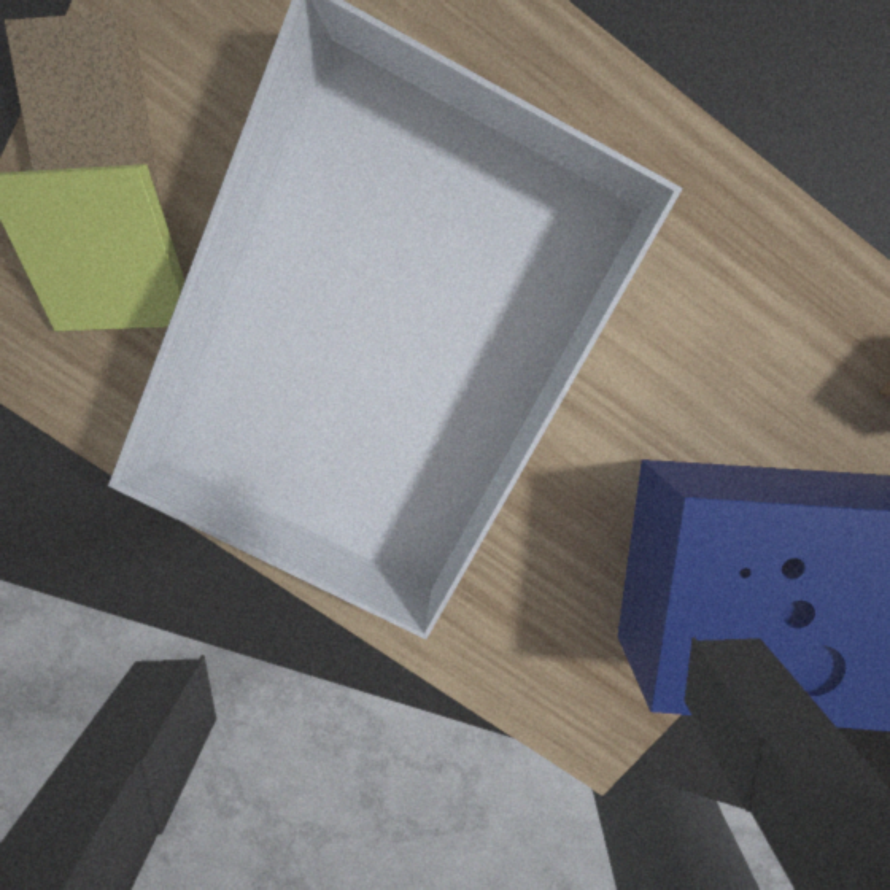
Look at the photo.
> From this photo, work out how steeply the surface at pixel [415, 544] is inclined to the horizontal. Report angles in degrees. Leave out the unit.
0
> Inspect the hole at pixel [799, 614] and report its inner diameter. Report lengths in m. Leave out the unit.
0.013
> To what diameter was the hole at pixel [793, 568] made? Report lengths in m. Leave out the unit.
0.010
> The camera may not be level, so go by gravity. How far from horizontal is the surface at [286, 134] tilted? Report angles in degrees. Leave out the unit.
88
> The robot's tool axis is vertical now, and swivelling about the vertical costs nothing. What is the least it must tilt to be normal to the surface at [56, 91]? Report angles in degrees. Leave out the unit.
0
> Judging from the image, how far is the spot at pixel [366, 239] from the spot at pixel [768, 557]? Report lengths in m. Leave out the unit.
0.230
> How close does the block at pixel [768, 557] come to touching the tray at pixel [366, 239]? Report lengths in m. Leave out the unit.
0.061
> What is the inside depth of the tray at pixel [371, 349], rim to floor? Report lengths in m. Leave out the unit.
0.045
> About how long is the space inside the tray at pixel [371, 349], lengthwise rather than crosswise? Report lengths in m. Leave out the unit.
0.221
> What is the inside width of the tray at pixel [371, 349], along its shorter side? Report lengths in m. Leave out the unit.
0.161
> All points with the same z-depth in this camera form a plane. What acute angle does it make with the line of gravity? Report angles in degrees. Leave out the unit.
76
